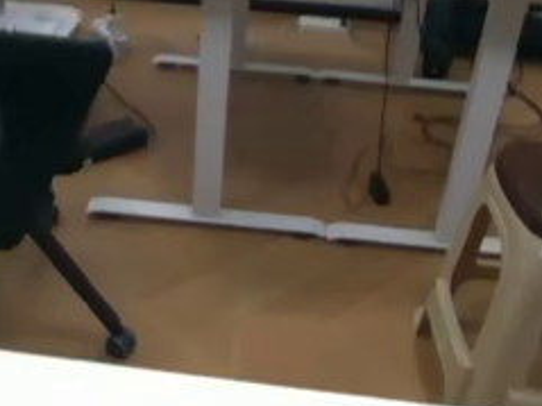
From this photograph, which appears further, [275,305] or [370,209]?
[370,209]

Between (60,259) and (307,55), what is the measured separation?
1.734 metres

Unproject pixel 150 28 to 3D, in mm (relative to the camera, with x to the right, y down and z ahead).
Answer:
(-491, -711, 2927)

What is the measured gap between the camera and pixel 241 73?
102.12 inches

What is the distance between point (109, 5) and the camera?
3.116 m

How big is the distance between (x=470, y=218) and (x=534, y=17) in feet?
5.893

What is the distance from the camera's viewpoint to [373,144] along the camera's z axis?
227.1cm

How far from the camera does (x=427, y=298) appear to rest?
169.5 cm

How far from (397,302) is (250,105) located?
3.175 ft

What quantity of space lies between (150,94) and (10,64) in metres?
1.471

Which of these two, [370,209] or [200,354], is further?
[370,209]

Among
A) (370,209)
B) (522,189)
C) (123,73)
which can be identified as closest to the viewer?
(522,189)

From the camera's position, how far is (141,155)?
6.854 ft

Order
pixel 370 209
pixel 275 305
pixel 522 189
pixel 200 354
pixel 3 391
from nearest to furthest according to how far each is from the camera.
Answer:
pixel 3 391 → pixel 522 189 → pixel 200 354 → pixel 275 305 → pixel 370 209

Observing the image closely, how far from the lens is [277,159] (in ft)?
7.040

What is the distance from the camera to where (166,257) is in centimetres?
172.0

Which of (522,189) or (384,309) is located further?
(384,309)

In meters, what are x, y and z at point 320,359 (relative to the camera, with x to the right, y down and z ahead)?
(0.096, 0.308, 1.509)

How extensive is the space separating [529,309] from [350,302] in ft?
1.685

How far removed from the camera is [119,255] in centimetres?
171.1

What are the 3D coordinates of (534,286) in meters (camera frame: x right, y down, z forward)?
(0.407, 0.128, 1.186)

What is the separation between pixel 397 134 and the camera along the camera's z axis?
232.6cm

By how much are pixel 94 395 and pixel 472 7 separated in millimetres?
2657
